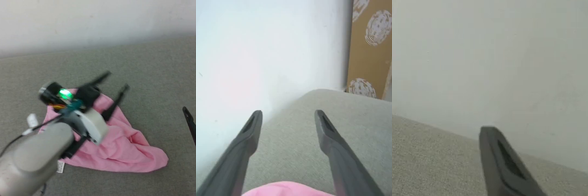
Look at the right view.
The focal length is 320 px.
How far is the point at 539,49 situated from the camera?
1.745 feet

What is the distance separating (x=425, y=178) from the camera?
345 mm

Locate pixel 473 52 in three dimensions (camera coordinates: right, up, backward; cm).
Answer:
(-2.8, 7.5, -53.7)

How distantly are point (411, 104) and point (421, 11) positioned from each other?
0.177 m

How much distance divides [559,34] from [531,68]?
6.8 cm

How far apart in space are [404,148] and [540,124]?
0.280 m

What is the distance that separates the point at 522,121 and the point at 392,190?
0.321 metres

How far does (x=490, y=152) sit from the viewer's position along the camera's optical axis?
3.70 inches

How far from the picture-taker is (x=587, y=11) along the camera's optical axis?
1.661 ft

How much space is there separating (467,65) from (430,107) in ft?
0.359

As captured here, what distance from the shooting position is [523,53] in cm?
53.5

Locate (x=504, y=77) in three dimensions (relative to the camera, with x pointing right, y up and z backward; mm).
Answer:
(22, 35, -554)

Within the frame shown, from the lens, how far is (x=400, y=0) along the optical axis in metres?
0.500

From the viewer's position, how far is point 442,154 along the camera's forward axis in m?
0.404

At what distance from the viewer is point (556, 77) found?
21.72 inches

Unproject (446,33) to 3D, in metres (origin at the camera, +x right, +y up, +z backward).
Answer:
(-0.071, 0.107, -0.523)

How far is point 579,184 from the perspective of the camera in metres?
0.461
